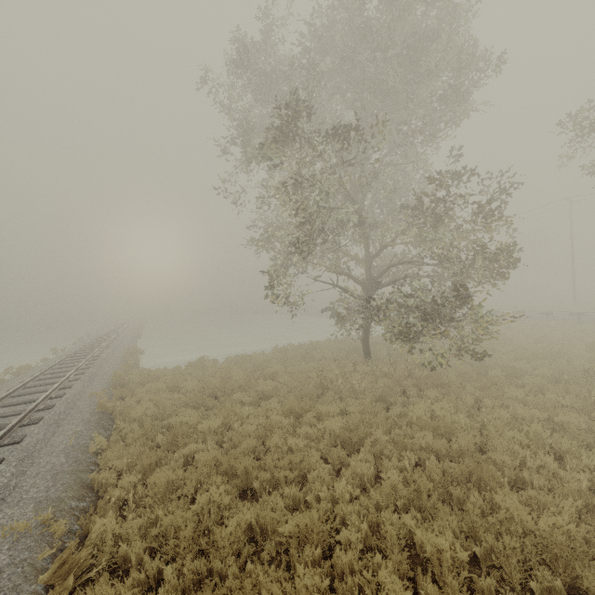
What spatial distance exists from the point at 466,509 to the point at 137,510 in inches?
226

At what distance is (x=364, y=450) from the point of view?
6.87 m

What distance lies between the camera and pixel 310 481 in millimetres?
5859

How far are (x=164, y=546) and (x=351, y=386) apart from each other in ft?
27.3

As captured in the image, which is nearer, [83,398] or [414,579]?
[414,579]

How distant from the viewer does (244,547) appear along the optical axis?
15.2ft

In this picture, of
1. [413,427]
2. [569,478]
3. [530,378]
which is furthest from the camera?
[530,378]

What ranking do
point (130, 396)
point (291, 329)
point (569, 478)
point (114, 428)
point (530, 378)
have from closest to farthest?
1. point (569, 478)
2. point (114, 428)
3. point (530, 378)
4. point (130, 396)
5. point (291, 329)

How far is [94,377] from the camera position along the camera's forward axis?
14719 mm

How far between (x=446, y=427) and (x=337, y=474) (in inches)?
138

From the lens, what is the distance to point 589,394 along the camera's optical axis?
850cm

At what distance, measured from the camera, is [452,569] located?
3.88 m

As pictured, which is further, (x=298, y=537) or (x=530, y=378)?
(x=530, y=378)

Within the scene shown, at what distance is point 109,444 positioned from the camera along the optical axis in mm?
7914

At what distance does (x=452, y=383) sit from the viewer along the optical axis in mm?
10320

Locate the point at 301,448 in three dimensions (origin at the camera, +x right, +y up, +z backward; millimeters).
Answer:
(103, -3705, -7297)

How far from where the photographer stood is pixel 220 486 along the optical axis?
17.7 ft

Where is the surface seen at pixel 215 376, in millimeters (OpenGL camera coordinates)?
(-4103, -3964, -14836)

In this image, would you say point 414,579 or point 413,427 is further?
point 413,427

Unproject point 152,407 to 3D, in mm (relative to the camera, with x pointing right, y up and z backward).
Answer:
(-4802, -3660, -9883)

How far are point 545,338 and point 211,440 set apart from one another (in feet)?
61.1
